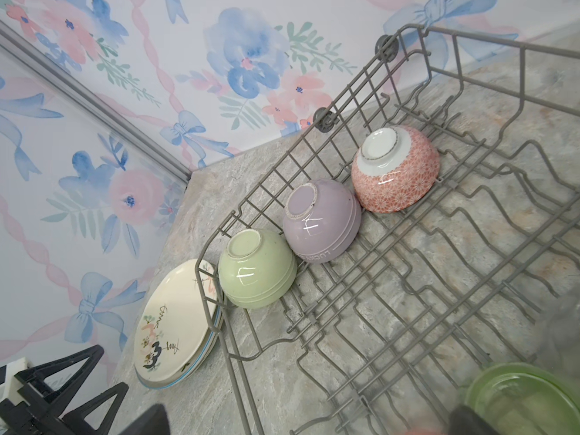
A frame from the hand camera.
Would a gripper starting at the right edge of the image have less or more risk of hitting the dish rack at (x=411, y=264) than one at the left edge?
more
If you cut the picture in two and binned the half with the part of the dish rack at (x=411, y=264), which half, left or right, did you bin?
right
